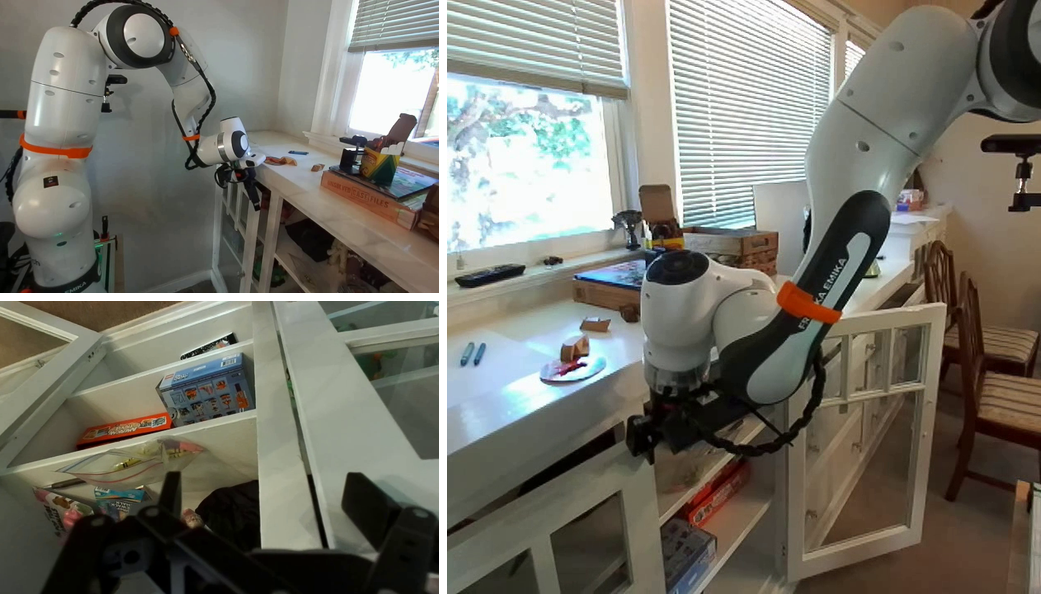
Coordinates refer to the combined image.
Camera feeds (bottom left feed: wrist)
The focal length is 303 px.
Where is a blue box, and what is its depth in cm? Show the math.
Location: (206, 392)
Opposite edges: (164, 403), (247, 380)
Size in the image = √((247 - 164)² + (403 - 380)²) = 86 px
Actual size ≈ 19.6 cm
Distance = focal length × actual size / size in the image = 303 × 19.6 / 86 = 69.1 cm
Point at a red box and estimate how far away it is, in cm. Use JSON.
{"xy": [124, 428], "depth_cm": 78.5}
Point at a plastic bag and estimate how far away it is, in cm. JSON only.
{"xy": [136, 463], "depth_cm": 39.7}
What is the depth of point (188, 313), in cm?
93.4
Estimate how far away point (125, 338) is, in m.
0.996
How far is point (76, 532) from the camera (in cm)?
10.2
